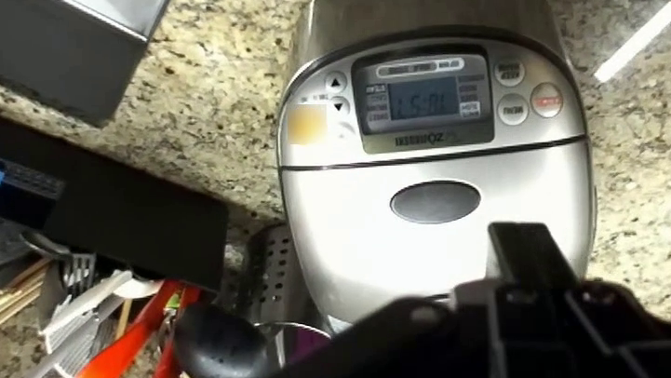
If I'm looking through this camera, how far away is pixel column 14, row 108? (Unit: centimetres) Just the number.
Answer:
65.7
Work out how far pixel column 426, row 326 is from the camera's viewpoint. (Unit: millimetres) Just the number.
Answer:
115
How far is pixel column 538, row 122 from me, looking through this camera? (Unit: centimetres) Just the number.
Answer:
41.9
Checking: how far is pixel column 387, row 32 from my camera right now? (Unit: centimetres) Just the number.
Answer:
42.9
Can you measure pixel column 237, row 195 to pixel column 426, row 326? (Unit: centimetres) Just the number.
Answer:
62.0
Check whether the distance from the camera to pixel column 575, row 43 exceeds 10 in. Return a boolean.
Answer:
True
